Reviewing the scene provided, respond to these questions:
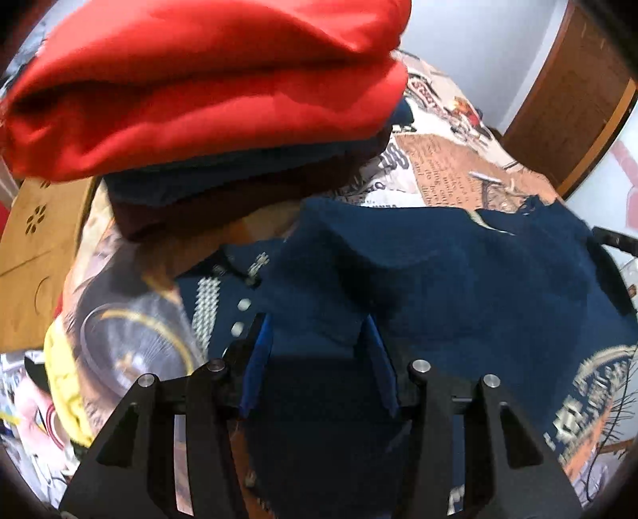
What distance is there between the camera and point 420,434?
4.7cm

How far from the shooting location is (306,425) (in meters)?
0.094

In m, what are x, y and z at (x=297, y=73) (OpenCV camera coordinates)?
(-0.008, -0.082, 0.086)

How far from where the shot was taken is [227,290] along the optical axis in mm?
151

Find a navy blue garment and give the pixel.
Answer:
[459,280]

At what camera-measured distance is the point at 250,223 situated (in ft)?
0.610

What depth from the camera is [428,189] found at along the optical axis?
0.248 metres

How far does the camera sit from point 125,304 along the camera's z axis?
0.136m

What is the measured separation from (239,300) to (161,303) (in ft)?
0.201

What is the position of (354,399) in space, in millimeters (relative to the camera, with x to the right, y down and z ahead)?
(18, 67, 101)

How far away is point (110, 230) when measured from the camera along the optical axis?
0.550 ft

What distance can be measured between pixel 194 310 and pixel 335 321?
0.094 metres

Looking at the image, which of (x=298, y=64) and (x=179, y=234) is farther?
(x=179, y=234)

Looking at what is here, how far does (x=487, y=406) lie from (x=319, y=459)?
0.251 feet

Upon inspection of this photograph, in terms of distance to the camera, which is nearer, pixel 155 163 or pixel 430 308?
pixel 155 163

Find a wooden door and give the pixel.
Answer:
(566,96)

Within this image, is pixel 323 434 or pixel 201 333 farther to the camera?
pixel 201 333

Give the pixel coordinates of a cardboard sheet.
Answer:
[36, 248]

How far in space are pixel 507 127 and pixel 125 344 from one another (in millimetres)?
2572

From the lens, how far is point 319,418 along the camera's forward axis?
0.315 ft
